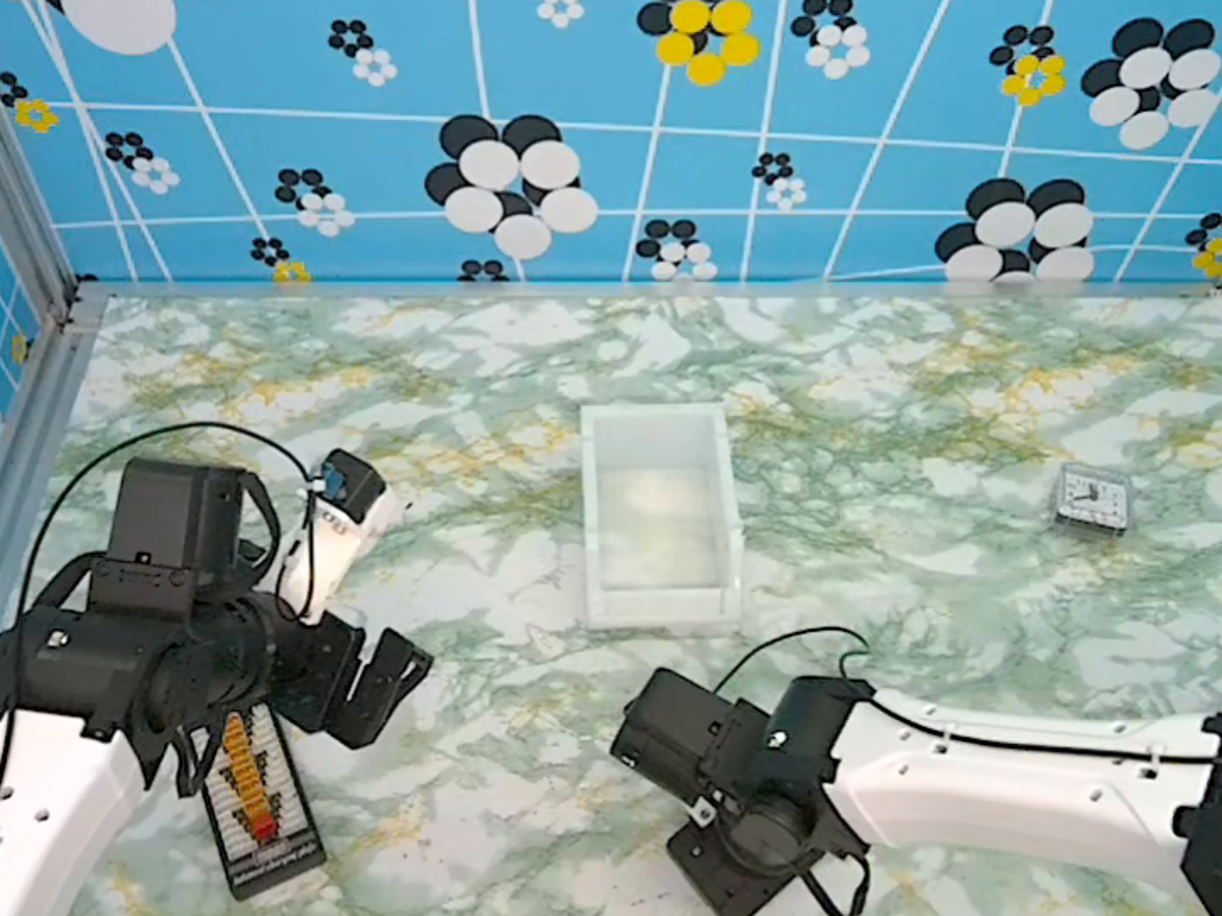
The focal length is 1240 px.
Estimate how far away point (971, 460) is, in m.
1.09
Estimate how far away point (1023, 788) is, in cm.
53.1
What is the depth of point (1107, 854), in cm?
51.7
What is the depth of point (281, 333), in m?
1.20
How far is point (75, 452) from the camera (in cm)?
110.7
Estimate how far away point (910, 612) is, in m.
1.00
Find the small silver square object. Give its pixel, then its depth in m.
(1092, 497), 1.042 m
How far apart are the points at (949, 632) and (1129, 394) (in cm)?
32.1
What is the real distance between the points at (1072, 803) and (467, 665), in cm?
54.4
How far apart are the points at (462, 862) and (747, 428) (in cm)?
45.5
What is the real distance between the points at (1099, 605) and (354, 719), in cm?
62.8
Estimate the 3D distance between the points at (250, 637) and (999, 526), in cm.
66.5
